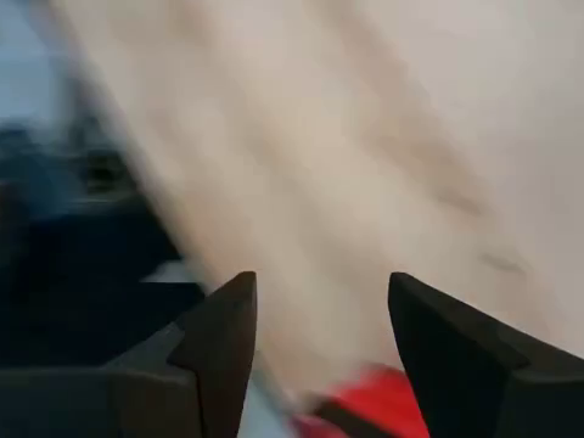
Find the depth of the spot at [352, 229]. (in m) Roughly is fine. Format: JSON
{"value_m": 0.19}
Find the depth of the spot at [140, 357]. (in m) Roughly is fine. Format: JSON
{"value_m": 0.06}
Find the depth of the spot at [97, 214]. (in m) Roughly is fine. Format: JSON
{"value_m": 0.33}
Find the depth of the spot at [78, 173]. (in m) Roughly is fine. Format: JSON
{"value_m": 0.33}
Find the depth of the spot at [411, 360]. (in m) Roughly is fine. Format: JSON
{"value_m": 0.09}
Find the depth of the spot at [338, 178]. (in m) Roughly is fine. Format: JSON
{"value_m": 0.18}
